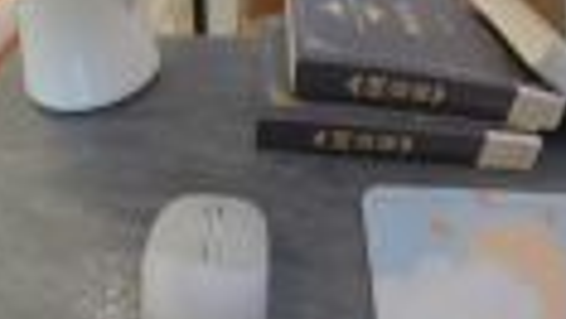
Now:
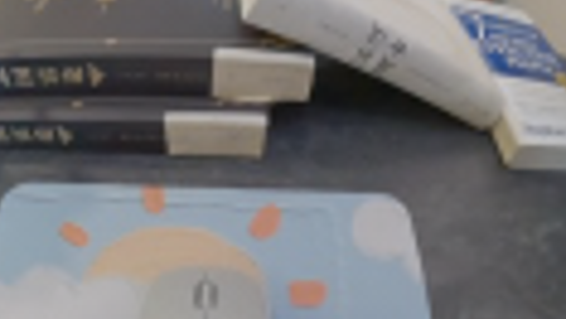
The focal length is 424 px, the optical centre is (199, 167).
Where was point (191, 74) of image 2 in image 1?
[498, 103]
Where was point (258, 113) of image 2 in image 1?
[536, 136]
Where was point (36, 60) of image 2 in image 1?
[395, 73]
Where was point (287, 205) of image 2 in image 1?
[555, 203]
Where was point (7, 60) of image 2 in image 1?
[367, 68]
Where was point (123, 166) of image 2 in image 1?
[449, 175]
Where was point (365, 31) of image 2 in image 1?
out of view
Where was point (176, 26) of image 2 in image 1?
[484, 63]
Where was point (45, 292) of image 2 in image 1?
[441, 277]
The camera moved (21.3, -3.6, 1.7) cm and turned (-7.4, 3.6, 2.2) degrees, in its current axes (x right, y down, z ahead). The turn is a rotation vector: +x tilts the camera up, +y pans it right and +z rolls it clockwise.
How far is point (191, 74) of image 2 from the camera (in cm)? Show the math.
In image 1: (498, 103)
Lens distortion: too large to triangulate
Depth ≈ 24.4 cm
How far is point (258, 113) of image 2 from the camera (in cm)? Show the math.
In image 1: (536, 136)
Lens distortion: too large to triangulate
Depth ≈ 24.8 cm
